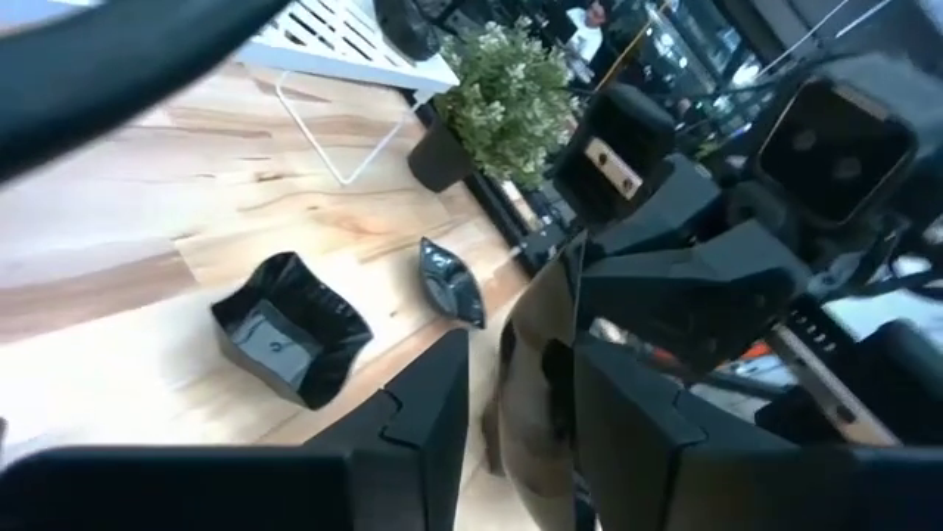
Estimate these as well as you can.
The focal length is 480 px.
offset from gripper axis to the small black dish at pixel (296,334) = Left by 5.4 inches, down by 4.0 inches
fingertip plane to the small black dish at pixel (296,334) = 8.1 inches
